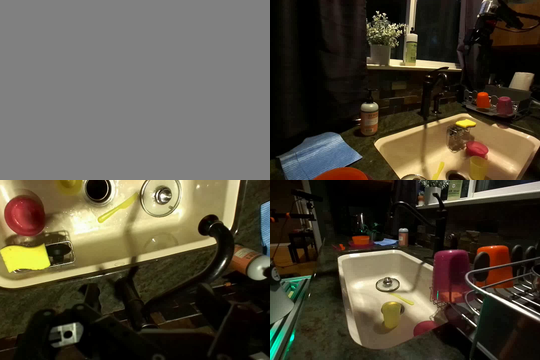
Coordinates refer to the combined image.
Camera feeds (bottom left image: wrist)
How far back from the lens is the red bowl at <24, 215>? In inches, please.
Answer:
22.9in
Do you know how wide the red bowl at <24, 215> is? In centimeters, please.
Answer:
13.0cm
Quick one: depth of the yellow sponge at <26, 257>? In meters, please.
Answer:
0.513m
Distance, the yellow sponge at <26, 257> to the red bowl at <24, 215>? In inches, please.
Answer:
6.3in
